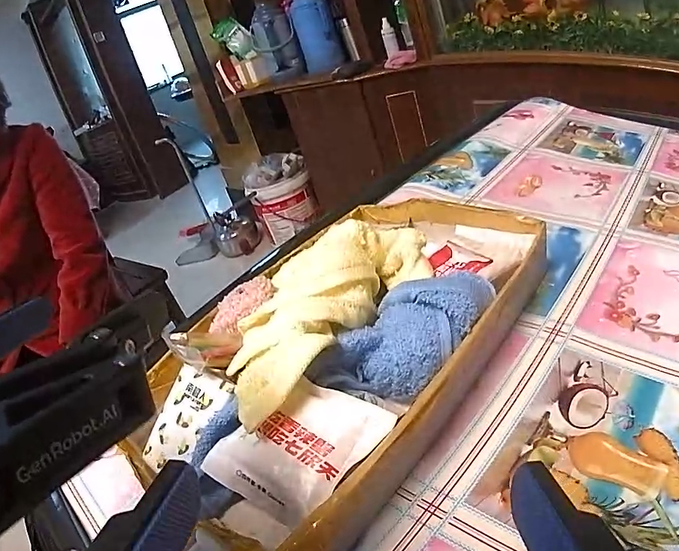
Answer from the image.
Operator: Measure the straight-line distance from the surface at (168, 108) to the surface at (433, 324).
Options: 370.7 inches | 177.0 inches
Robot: 177.0 inches
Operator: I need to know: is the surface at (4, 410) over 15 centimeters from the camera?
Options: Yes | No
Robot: No
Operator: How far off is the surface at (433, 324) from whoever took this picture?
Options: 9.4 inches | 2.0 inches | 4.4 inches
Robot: 9.4 inches
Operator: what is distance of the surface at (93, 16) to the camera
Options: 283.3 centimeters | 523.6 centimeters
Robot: 283.3 centimeters
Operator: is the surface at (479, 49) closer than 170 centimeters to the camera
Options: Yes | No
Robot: Yes
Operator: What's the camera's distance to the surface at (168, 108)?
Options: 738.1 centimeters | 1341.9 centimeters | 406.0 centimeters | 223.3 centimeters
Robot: 406.0 centimeters
